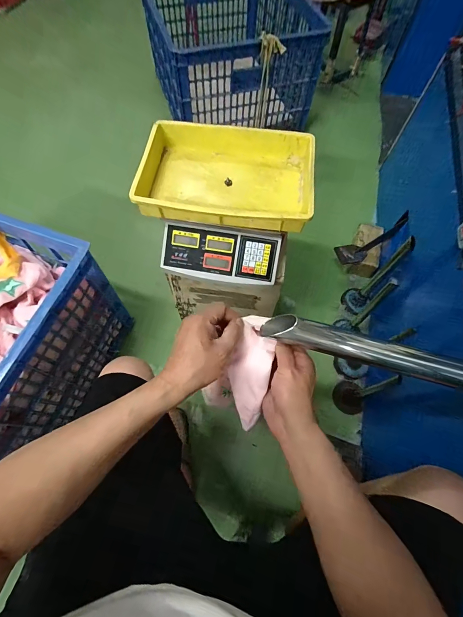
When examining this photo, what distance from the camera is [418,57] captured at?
1463mm

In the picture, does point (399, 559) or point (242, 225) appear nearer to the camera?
point (399, 559)

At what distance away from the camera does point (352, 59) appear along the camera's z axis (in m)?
1.659

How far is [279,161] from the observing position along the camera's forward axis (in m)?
0.690

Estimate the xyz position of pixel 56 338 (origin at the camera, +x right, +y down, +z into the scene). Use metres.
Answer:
(-0.422, 0.072, 0.713)

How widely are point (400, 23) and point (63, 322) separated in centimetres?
250.4

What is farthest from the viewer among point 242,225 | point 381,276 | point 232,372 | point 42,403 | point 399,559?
point 381,276

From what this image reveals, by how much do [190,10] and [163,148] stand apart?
1.588 m

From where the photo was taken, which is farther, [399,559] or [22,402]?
[22,402]

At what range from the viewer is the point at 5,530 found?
27.0 centimetres

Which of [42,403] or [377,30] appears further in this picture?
[377,30]

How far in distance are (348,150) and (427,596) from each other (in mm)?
2042

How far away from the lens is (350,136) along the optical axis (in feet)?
5.907

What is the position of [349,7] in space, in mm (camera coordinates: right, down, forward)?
(586, -1496, 1474)

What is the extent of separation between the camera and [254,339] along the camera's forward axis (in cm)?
40.0

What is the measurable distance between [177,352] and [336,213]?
5.976ft

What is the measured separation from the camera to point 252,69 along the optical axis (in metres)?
1.180

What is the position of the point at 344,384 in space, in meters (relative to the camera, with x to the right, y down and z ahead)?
(0.369, 0.250, 0.970)

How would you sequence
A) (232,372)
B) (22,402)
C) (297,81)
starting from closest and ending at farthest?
(232,372) → (22,402) → (297,81)

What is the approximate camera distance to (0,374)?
0.560 metres

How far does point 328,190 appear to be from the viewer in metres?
1.902

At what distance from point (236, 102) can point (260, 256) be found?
1.007m

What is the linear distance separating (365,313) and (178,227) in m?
0.602
